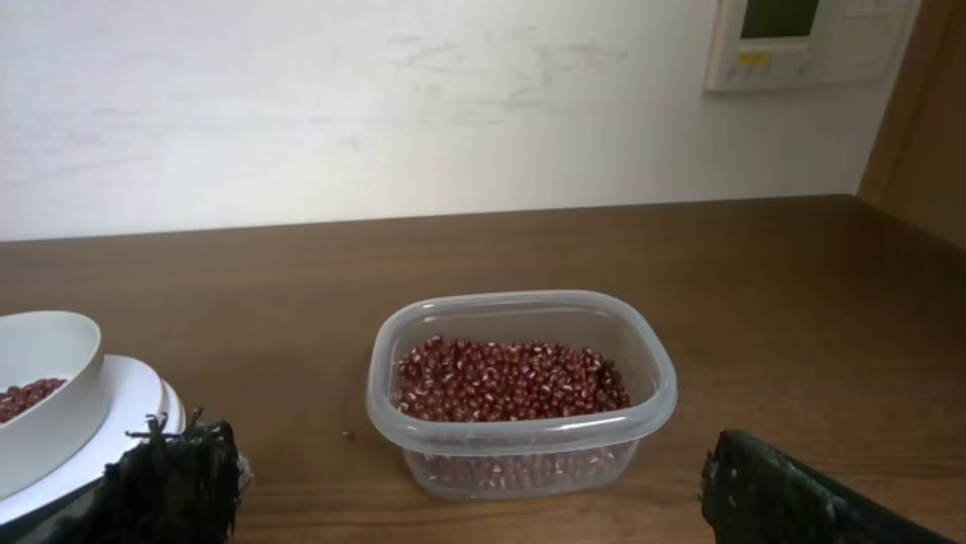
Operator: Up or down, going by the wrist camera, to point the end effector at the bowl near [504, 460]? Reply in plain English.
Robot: Move down in the image.
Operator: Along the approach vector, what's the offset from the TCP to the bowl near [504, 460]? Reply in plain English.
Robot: The bowl near [504, 460] is 11.1 cm ahead.
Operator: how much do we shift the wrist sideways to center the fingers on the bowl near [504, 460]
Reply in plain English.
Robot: About 1.2 cm right.
